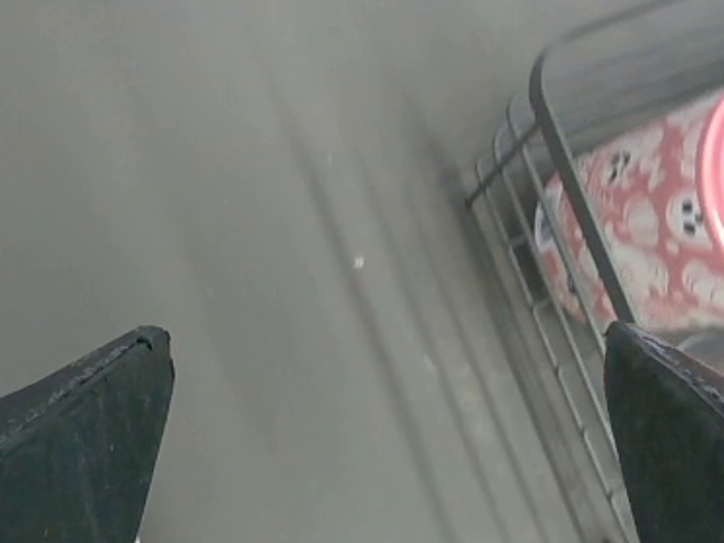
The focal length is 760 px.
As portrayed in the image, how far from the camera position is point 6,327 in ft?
1.012

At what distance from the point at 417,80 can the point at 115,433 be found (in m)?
0.284

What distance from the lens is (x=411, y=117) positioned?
1.205 feet

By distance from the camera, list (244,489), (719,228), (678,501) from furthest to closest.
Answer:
1. (244,489)
2. (719,228)
3. (678,501)

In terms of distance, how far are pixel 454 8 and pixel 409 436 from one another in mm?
214

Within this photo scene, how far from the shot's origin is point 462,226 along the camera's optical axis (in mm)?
365

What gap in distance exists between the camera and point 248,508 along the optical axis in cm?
32.0

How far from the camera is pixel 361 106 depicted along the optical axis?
0.362m

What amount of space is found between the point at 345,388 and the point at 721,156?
0.180m

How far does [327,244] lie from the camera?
1.138 feet

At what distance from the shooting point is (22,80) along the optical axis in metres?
0.325

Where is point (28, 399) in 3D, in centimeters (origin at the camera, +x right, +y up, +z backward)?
(-4.6, -1.8, -10.7)

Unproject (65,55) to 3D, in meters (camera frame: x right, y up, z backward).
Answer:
(-0.130, 0.095, -0.331)

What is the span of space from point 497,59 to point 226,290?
7.12 inches

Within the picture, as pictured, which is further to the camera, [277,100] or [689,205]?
[277,100]

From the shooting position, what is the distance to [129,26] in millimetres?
340

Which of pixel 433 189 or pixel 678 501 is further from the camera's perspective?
pixel 433 189

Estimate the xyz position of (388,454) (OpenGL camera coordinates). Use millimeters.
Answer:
(12, -80, -338)

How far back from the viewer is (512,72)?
38.5 centimetres

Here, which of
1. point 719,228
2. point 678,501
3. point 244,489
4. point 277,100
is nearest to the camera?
point 678,501

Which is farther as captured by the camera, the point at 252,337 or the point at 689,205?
the point at 252,337

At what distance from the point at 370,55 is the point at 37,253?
6.96 inches

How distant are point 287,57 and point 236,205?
76mm
